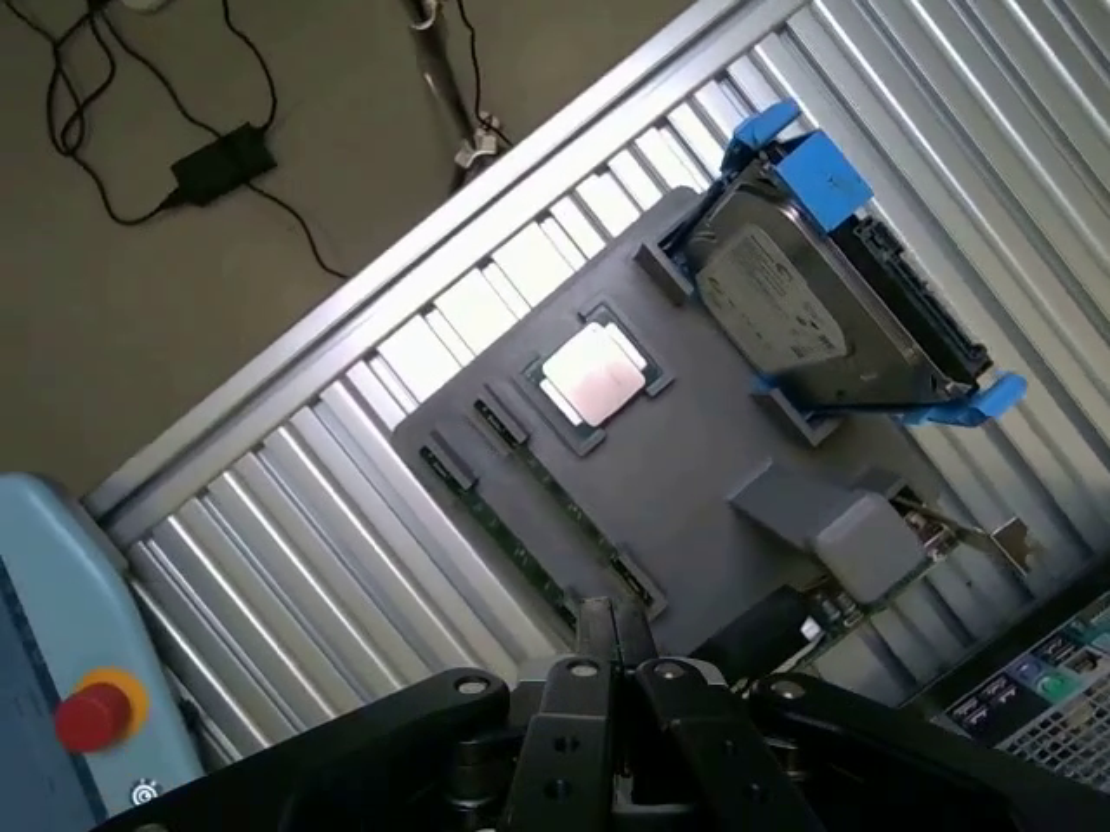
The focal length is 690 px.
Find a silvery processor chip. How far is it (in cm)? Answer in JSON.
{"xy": [595, 371], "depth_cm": 34.5}
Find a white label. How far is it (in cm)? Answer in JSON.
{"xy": [757, 295], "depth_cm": 27.9}
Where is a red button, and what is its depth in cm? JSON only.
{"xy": [91, 720], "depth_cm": 31.3}
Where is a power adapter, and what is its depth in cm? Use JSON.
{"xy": [236, 156], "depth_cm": 119.8}
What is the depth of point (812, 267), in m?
0.222
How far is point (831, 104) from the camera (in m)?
0.364
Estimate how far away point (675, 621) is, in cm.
36.2
